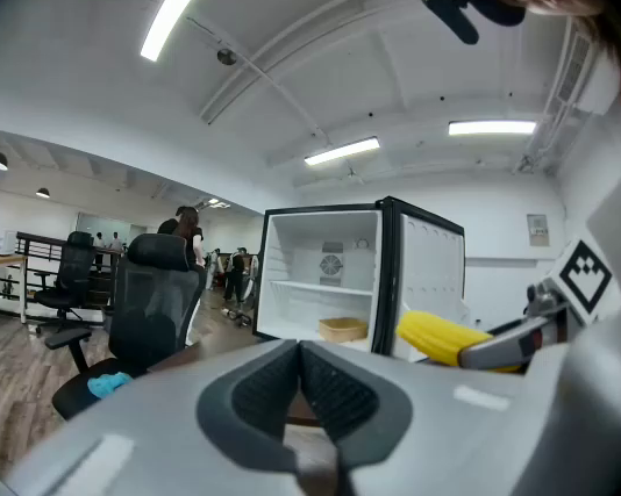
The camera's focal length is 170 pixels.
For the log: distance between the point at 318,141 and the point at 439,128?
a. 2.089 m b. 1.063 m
a
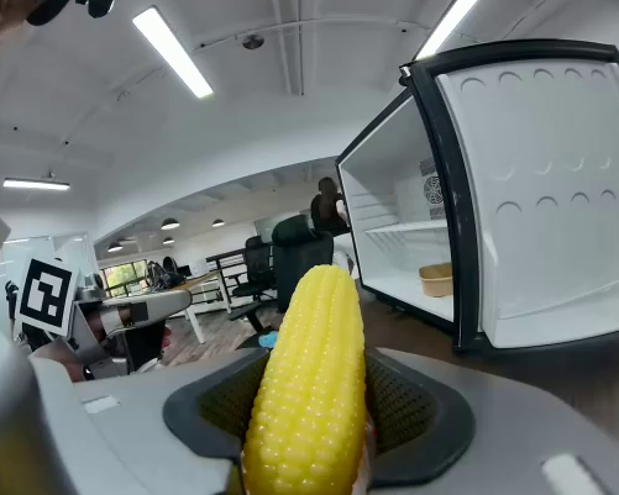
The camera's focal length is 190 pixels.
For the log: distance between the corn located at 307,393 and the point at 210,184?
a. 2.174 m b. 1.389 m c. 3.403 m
c
